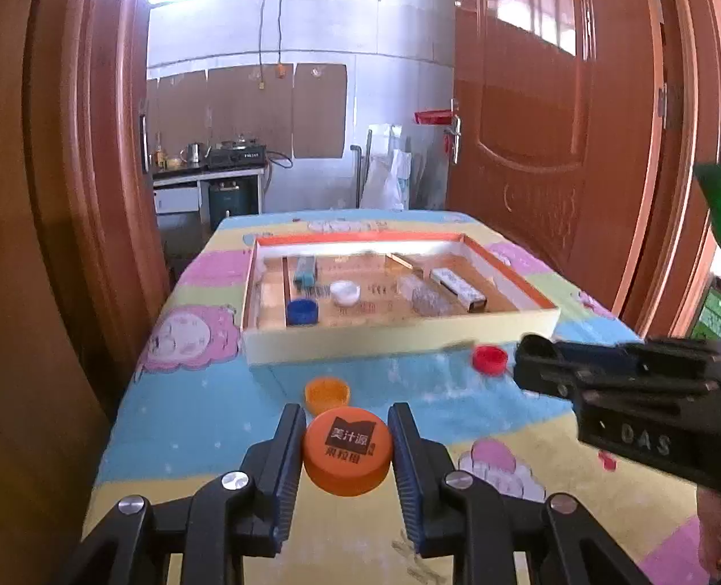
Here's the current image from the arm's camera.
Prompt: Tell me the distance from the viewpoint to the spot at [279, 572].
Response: Roughly 121 millimeters.

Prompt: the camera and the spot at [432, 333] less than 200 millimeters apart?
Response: no

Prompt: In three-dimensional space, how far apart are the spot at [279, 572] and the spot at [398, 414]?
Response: They're about 104 millimeters apart.

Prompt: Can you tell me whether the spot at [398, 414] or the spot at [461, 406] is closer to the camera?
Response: The spot at [398, 414] is nearer the lens.

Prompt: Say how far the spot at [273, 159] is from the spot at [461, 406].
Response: I'd say 2172 millimeters.

